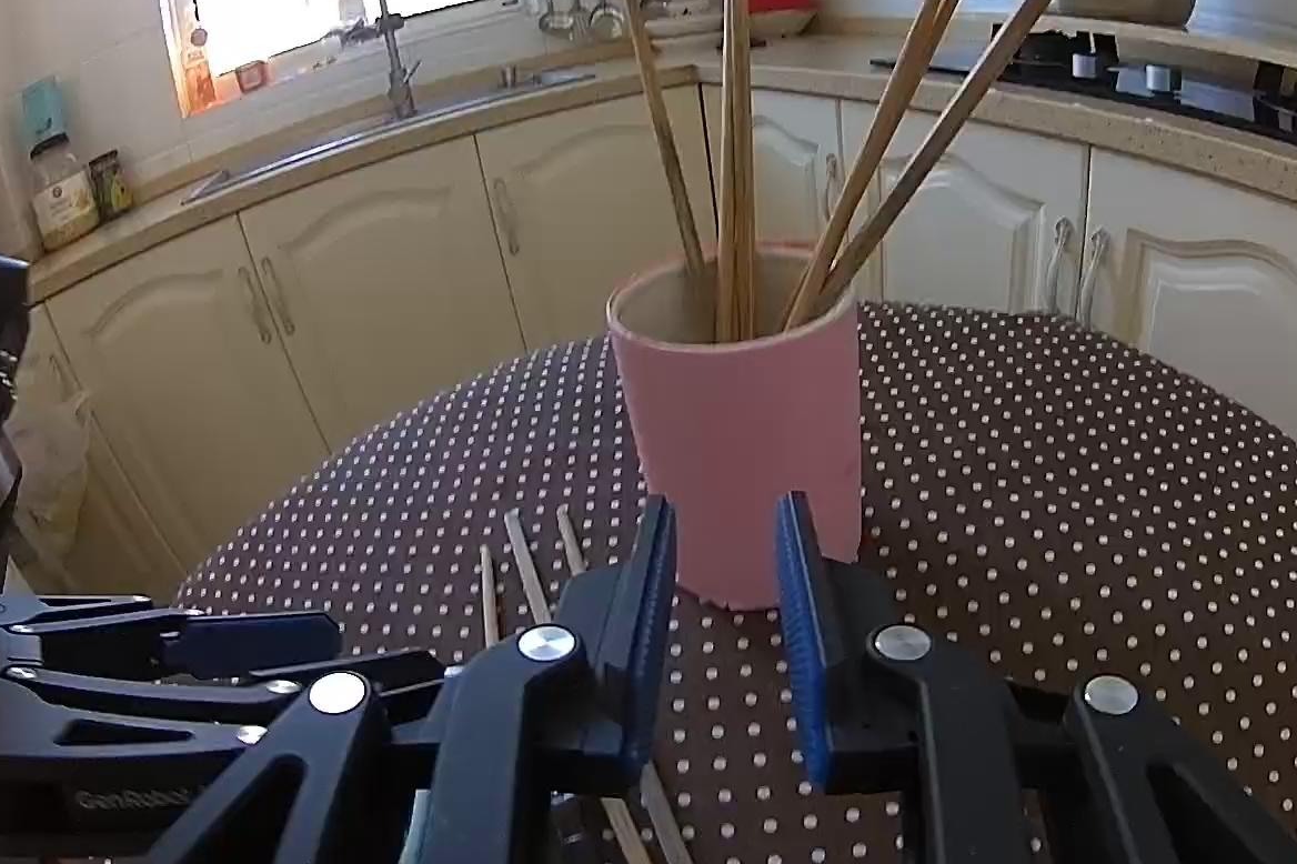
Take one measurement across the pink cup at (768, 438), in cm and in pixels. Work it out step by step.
Real span ~ 7.5 cm
Edges: (634, 438), (860, 438)
Span in pixels = 860 - 634 = 226 px
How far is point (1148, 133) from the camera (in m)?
0.53
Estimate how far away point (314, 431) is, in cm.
107.7
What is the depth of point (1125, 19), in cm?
70.1
